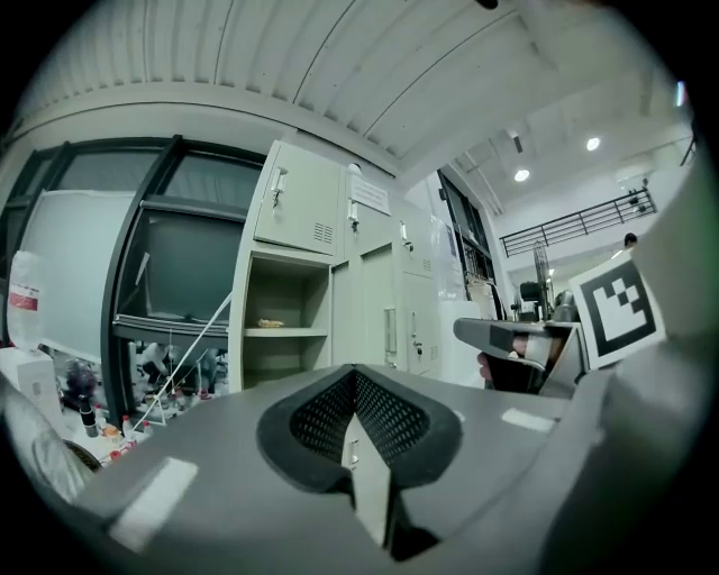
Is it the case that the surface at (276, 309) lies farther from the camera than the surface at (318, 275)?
Yes.
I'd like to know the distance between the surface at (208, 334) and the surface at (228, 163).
Around 142.7 cm.
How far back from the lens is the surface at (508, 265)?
Around 498.8 cm.
